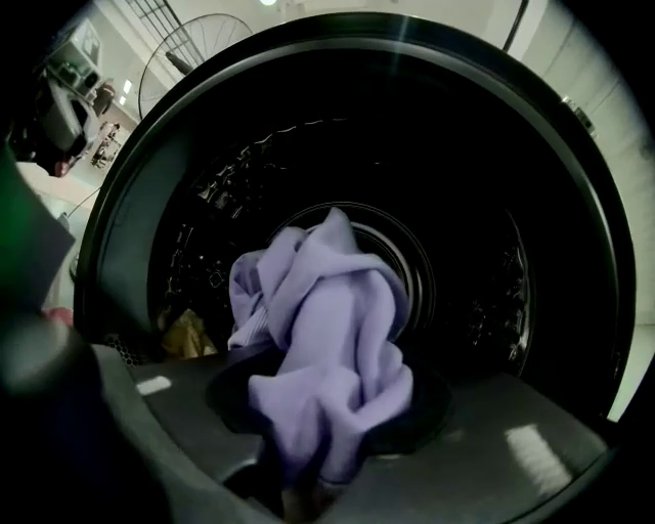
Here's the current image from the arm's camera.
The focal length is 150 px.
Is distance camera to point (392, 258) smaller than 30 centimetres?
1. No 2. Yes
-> 1
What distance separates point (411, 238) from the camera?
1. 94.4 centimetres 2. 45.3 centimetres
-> 2
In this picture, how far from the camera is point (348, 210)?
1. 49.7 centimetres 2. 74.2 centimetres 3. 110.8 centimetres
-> 1
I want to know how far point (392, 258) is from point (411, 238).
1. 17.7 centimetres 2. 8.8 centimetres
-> 2
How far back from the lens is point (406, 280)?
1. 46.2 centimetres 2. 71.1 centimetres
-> 1
